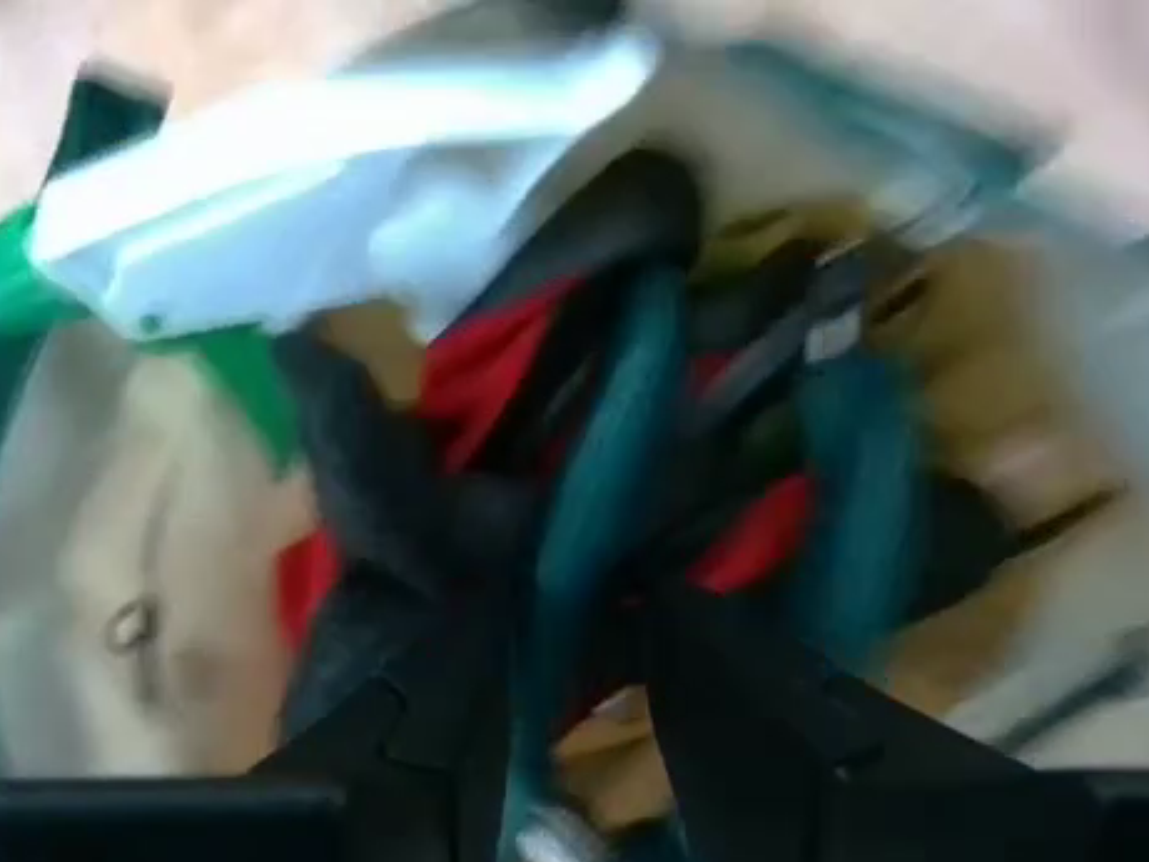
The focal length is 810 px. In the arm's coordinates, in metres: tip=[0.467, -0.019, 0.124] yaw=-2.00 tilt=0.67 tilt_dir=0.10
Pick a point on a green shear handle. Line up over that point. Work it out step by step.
Green shear handle: pixel (574, 626)
Spot straight below the gripper: (567, 597)
Error right in the picture ≈ 0.001 m
Error up in the picture ≈ -0.004 m
Picture right, in the arm's axes = (cos(yaw), sin(yaw)) = (cos(-2.00), sin(-2.00)) = (-0.416, -0.909)
Picture up, in the arm's axes = (-sin(yaw), cos(yaw)) = (0.909, -0.416)
Move = error right × picture right + error up × picture up = 0.001 × (-0.416, -0.909) + (-0.004) × (0.909, -0.416) = (-0.004, 0.001) m
Goal = tip + move = (0.467, -0.019) + (-0.004, 0.001) = (0.463, -0.018) m
Distance to move = √((-0.004)² + 0.001²) = 0.004 m
Lined up to begin with (within 0.02 m)? 0.004 < 0.02, so yes
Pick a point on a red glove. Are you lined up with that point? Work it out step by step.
Red glove: pixel (482, 362)
Spot straight below the gripper: (567, 597)
Error right in the picture ≈ -0.013 m
Error up in the picture ≈ 0.035 m
Picture right, in the arm's axes = (cos(yaw), sin(yaw)) = (cos(-2.00), sin(-2.00)) = (-0.416, -0.909)
Picture up, in the arm's axes = (-sin(yaw), cos(yaw)) = (0.909, -0.416)
Move = error right × picture right + error up × picture up = -0.013 × (-0.416, -0.909) + 0.035 × (0.909, -0.416) = (0.037, -0.003) m
Goal = tip + move = (0.467, -0.019) + (0.037, -0.003) = (0.504, -0.022) m
Distance to move = √(0.037² + (-0.003)²) = 0.037 m
Lined up (within 0.02 m)? 0.037 ≥ 0.02, so no
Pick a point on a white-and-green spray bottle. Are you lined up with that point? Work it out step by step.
White-and-green spray bottle: pixel (340, 185)
Spot straight below the gripper: (567, 597)
Error right in the picture ≈ -0.021 m
Error up in the picture ≈ 0.052 m
Picture right, in the arm's axes = (cos(yaw), sin(yaw)) = (cos(-2.00), sin(-2.00)) = (-0.416, -0.909)
Picture up, in the arm's axes = (-sin(yaw), cos(yaw)) = (0.909, -0.416)
Move = error right × picture right + error up × picture up = -0.021 × (-0.416, -0.909) + 0.052 × (0.909, -0.416) = (0.056, -0.003) m
Goal = tip + move = (0.467, -0.019) + (0.056, -0.003) = (0.523, -0.022) m
Distance to move = √(0.056² + (-0.003)²) = 0.056 m
Lined up (within 0.02 m)? 0.056 ≥ 0.02, so no
